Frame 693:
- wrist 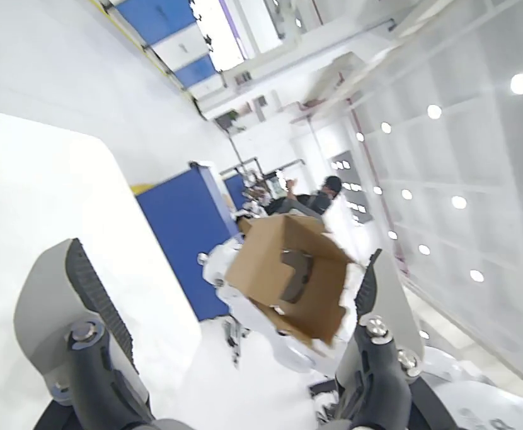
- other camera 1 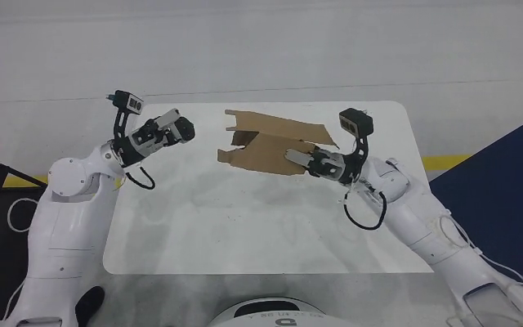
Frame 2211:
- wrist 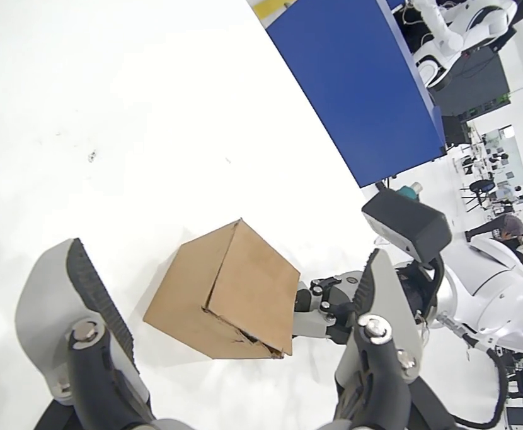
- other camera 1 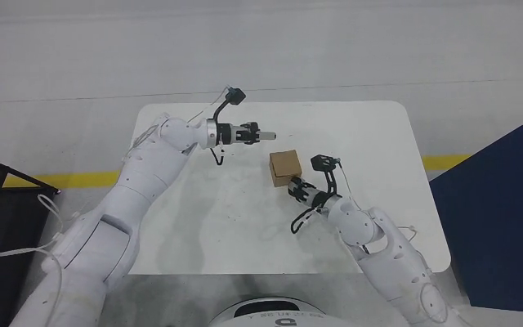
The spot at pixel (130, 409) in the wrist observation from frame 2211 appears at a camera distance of 6 cm.
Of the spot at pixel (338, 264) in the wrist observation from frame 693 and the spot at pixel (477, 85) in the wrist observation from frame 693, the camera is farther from the spot at pixel (477, 85) in the wrist observation from frame 693.
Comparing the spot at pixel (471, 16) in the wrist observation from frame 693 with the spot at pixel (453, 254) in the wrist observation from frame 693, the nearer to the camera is the spot at pixel (471, 16) in the wrist observation from frame 693.
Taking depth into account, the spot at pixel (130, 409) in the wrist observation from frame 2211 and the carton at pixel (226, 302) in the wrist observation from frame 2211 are 14 cm apart.
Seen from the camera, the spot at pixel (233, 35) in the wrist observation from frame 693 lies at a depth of 612 cm.
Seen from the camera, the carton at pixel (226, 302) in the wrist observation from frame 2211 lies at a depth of 19 cm.
